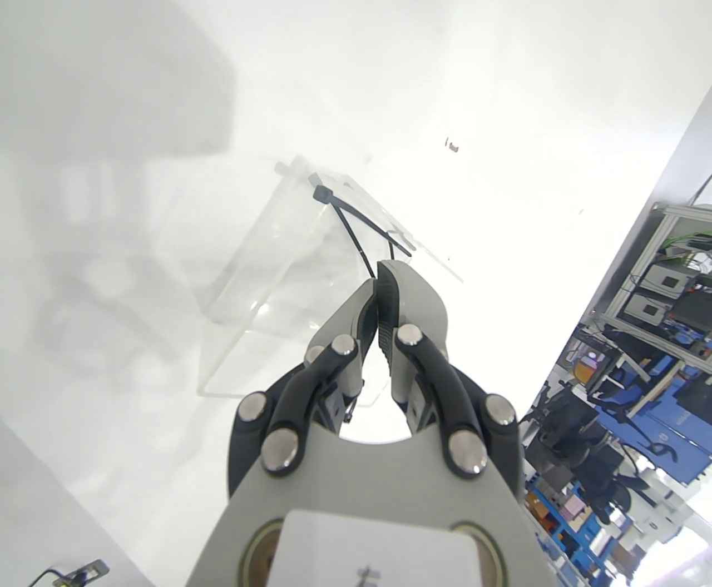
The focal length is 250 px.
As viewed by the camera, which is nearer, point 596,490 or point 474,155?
point 474,155

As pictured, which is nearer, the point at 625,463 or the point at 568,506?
the point at 625,463

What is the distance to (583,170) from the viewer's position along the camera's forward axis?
22.7cm

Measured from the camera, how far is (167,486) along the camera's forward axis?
152 mm

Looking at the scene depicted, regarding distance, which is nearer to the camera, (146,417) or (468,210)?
(146,417)

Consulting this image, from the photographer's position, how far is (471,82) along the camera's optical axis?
0.437ft

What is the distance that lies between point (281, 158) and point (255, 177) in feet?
0.045

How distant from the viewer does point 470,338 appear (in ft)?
0.857

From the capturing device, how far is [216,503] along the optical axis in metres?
0.181

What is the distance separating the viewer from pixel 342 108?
4.28 inches

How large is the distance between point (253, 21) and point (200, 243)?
82 millimetres

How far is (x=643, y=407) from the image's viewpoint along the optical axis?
98.76 inches

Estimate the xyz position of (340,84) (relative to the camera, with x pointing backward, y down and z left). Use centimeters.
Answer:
(-10.4, -8.0, 1.6)

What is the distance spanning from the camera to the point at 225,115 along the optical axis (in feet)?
0.298

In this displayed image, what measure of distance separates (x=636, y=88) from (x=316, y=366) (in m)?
0.332

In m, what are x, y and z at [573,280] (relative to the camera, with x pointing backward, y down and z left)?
(-0.333, 0.008, -0.263)

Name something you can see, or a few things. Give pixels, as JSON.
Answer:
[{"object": "clear stand", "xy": [245, 289]}, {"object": "zip tie", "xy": [359, 214]}]

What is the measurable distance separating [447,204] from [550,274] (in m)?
0.206
